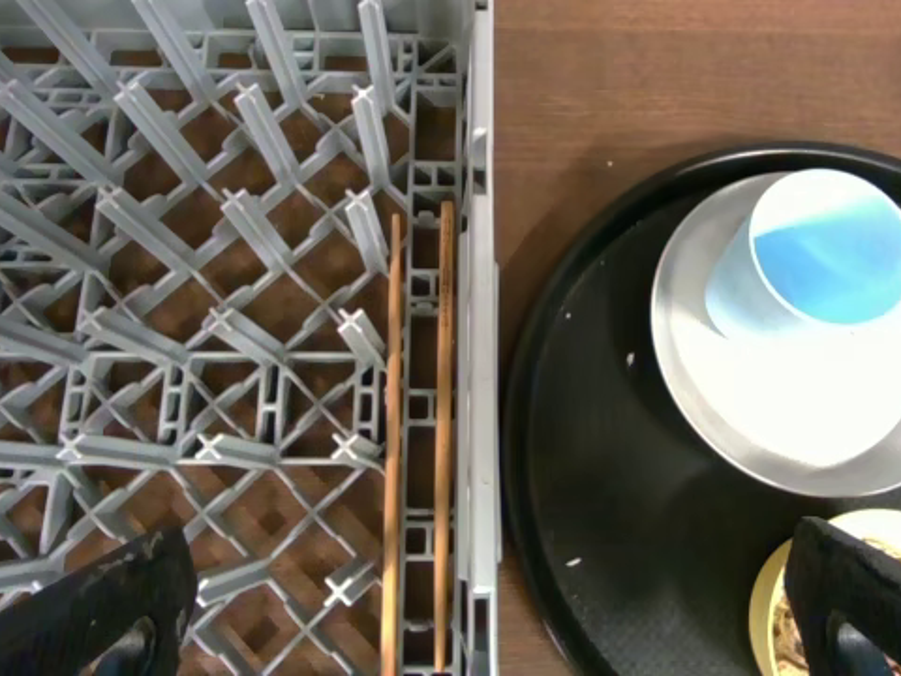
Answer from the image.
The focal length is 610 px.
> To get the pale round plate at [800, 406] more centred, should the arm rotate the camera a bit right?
Yes.
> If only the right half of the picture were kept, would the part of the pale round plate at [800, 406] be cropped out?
No.
